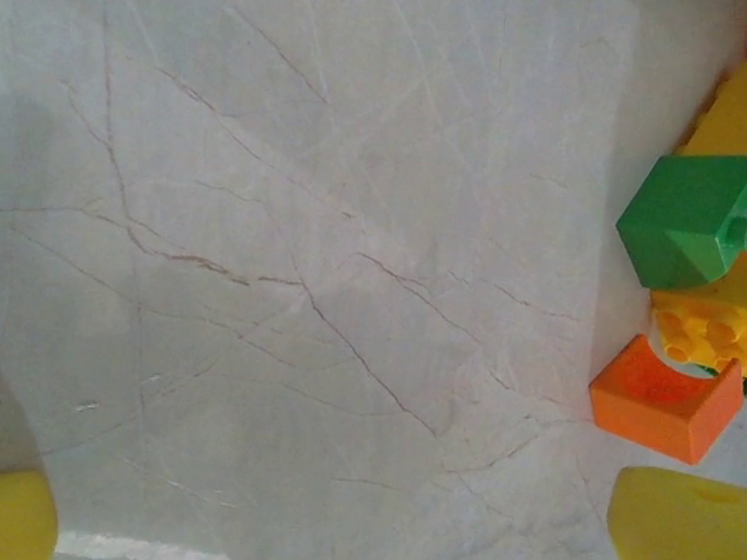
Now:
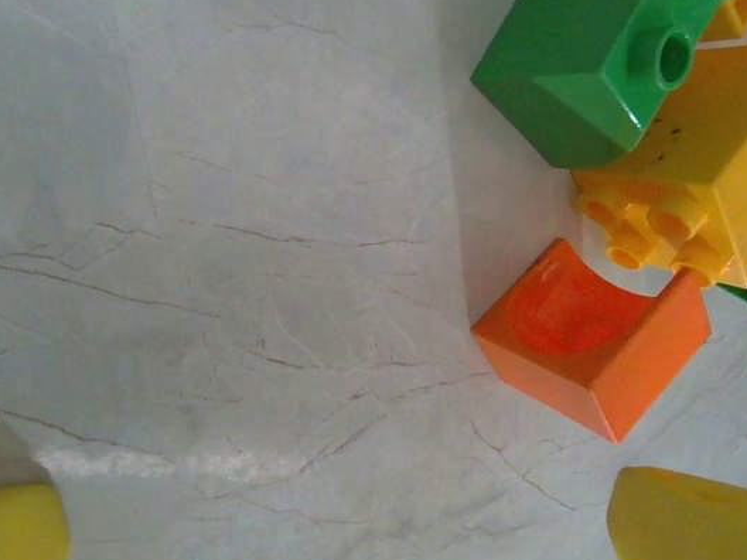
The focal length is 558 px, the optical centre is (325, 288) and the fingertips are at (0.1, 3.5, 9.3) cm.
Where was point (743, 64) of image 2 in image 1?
out of view
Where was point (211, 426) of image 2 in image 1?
[460, 417]
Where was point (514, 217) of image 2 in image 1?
[620, 315]
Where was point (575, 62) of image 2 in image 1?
[698, 227]
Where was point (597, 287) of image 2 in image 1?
[663, 369]
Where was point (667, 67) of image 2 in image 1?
out of view
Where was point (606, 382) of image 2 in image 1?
[696, 420]
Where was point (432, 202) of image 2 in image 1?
[586, 296]
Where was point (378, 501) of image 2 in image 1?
[520, 502]
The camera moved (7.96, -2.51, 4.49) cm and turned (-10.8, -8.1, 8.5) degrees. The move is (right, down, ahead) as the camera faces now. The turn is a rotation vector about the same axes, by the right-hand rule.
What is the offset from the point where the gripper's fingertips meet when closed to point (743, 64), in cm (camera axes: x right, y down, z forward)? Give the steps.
In image 1: out of view, so can't triangulate
Depth ≈ 11.0 cm
Right of the camera ≈ 8.4 cm
Down from the camera ≈ -4.5 cm
Offset = (right, down, depth) − fingertips = (8.4, -4.5, 11.0) − (0.1, 3.5, 9.3) = (8.3, -8.0, 1.7) cm
Is that point where the fingertips would close? no
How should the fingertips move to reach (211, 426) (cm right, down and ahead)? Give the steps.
In image 1: (460, 417)
Lens distortion: small
Without the rotation = (460, 417) rotated by (10.8, 8.1, -8.5) degrees = (553, 286)
Shift in x = 553 − 211 = 342 px
Pixels from centre = 553 − 325 = 228 px
Depth = (focal length × move right − pixels from centre × move ahead) ÷ shift = (558 × 7.96 − 228 × 4.49) ÷ 342 = (4441.68 − 1023.72) ÷ 342 = 3417.96 ÷ 342 = 10.0 cm
Right of the camera = (x − centre x) × depth ÷ focal length = (211 − 325) × 10.0 ÷ 558 = -2.0 cm
Down from the camera = (y − centre y) × depth ÷ focal length = (426 − 288) × 10.0 ÷ 558 = 2.5 cm
Offset = (right, down, depth) − fingertips = (-2.0, 2.5, 10.0) − (0.1, 3.5, 9.3) = (-2.1, -1.0, 0.7) cm
Is that point where the fingertips would close? maybe
